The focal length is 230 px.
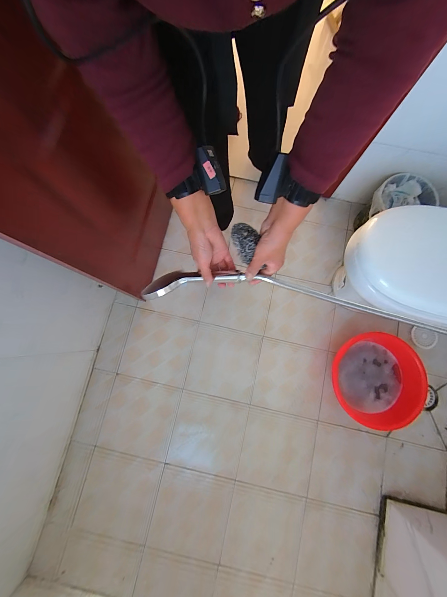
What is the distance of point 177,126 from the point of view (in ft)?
1.128

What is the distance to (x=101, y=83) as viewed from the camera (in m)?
0.261

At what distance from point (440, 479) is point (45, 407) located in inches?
61.20

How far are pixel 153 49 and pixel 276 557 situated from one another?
1476 millimetres

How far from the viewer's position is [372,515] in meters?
0.917

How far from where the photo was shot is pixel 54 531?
92.3 cm

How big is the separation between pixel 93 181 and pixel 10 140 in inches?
9.84

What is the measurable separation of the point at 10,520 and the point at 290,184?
1.201 m

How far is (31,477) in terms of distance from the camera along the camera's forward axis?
30.33 inches

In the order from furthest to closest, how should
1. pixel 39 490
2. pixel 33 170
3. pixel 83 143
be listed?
1. pixel 39 490
2. pixel 83 143
3. pixel 33 170

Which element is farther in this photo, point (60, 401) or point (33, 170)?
point (60, 401)

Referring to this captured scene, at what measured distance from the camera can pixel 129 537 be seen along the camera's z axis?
2.947ft

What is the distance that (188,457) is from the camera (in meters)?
0.975

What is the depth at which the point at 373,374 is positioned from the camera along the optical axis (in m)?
0.982

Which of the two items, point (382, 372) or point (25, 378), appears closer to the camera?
point (25, 378)

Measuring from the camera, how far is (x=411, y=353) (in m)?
0.889

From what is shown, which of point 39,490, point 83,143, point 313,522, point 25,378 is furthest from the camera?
point 313,522

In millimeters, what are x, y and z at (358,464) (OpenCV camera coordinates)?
(563, 690, 961)

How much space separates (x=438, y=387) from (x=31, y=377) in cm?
158.5

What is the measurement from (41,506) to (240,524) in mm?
795

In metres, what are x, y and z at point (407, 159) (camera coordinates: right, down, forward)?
(0.681, -0.514, 0.850)

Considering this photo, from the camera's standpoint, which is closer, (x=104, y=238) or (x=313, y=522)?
(x=104, y=238)

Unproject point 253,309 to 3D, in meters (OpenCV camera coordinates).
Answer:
(0.139, 0.050, 1.073)
